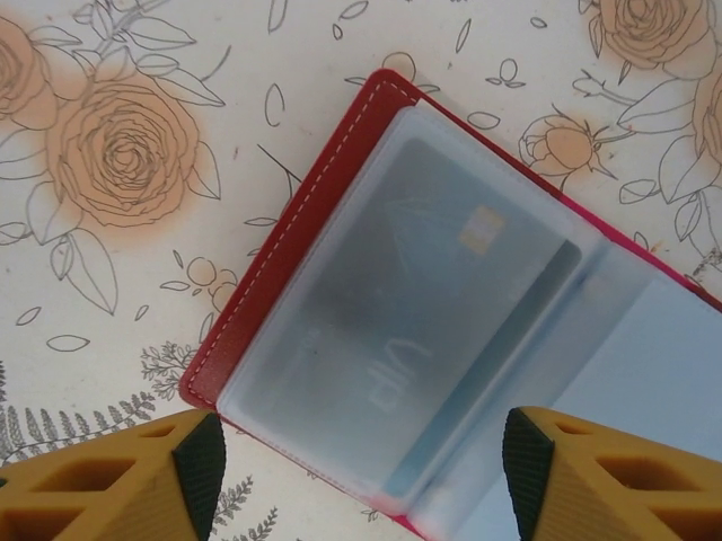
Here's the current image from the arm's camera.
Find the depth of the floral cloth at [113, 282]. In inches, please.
5.0 in
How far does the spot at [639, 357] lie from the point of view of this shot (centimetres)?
11.7 cm
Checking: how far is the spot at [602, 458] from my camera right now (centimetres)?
7.0 cm
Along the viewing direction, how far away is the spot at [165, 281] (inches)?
5.0 in
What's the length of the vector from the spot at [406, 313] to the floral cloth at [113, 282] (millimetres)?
84 mm
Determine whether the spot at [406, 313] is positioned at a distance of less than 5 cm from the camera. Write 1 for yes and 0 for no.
0
